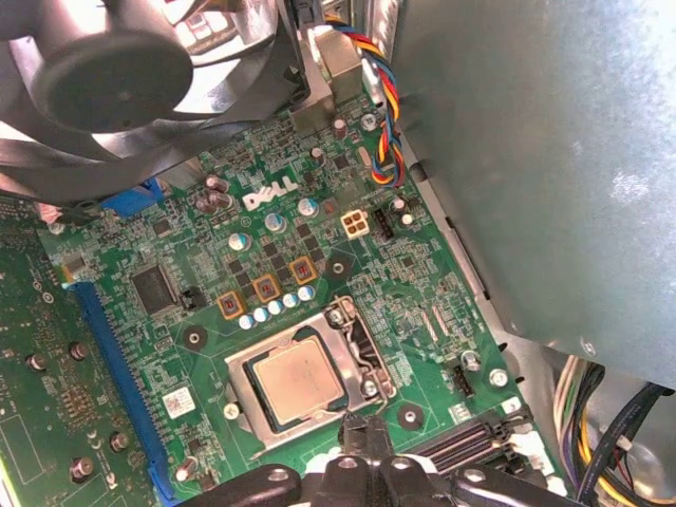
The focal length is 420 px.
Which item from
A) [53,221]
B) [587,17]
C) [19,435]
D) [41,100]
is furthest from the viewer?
[53,221]

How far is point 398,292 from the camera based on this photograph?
19.6 centimetres

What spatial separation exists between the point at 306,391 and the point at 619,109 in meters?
0.157

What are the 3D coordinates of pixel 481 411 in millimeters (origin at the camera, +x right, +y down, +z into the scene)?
(65, 70, 191)

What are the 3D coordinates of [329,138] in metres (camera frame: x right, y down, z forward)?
(-0.005, -0.058, 0.202)

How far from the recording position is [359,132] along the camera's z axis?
201 mm

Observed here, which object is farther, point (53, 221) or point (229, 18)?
point (53, 221)

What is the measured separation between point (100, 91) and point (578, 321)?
0.143m

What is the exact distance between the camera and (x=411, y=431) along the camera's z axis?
7.55 inches

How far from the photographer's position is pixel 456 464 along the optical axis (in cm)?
18.4

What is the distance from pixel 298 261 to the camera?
190 millimetres

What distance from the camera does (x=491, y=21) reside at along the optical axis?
0.095 meters

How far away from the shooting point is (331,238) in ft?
0.650

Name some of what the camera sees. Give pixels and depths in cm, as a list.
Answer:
- green motherboard (412,286): 19.6 cm
- silver-framed socket (240,372): 19.2 cm
- expansion card (41,421): 14.3 cm
- round fan (116,73): 9.6 cm
- cpu (299,381): 18.8 cm

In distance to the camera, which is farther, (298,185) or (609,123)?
(298,185)

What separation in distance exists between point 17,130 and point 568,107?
143mm

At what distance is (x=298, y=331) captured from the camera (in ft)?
0.624

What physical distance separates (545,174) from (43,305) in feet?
0.619
